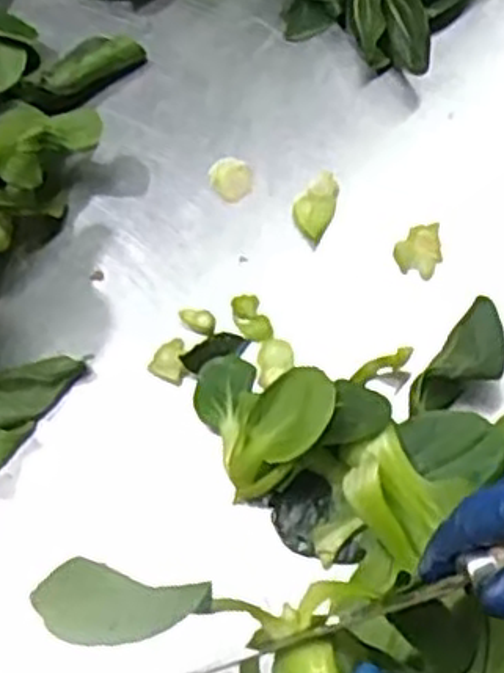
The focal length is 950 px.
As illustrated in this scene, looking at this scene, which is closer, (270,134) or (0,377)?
(0,377)

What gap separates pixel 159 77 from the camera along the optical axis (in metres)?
0.51

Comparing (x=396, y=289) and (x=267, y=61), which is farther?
(x=267, y=61)

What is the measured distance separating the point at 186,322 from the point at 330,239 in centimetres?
8.2

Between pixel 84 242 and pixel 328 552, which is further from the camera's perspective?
pixel 84 242

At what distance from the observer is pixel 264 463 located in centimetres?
40.1

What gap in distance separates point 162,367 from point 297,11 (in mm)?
212

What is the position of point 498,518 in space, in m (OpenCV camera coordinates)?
(0.083, 0.061, 0.322)

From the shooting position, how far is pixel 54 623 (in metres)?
0.28

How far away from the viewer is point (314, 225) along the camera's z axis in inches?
18.46

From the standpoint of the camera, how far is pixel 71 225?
484 millimetres

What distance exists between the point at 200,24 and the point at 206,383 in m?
0.21

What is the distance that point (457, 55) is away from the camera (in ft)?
1.64

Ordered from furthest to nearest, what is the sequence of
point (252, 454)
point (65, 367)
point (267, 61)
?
point (267, 61) > point (65, 367) > point (252, 454)

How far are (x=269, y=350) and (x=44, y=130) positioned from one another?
0.488 ft

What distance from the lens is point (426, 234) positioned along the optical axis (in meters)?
0.46

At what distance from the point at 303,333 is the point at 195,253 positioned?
0.07m

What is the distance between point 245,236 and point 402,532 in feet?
0.55

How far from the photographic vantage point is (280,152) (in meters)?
0.48

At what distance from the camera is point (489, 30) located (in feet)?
1.66

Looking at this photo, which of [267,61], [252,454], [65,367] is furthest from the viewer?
[267,61]

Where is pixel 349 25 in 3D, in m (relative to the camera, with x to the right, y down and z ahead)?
(0.052, -0.167, 0.499)

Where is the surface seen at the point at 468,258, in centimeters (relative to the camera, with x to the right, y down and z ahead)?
(10.4, -3.8, 45.4)
